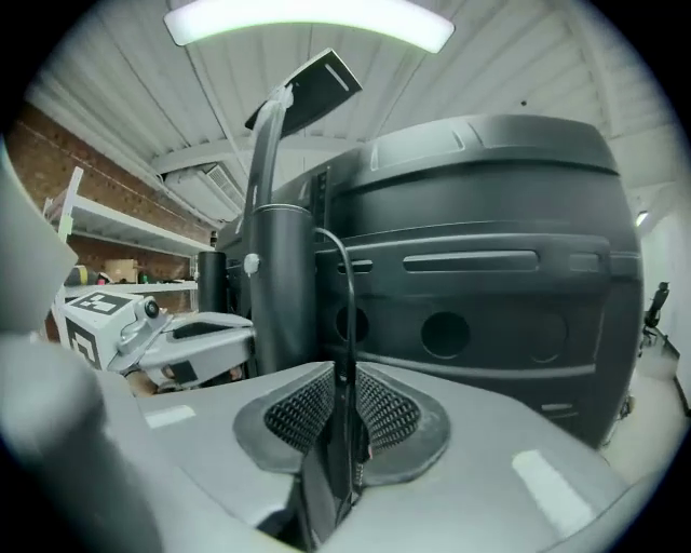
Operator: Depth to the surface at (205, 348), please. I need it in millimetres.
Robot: 89 mm
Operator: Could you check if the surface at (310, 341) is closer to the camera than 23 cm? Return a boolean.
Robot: true
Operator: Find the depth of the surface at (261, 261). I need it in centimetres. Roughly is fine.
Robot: 12 cm
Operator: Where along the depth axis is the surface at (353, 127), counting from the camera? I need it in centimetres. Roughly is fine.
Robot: 124 cm
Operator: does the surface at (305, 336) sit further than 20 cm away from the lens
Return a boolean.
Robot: false
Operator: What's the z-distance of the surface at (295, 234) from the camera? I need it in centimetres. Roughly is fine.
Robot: 11 cm
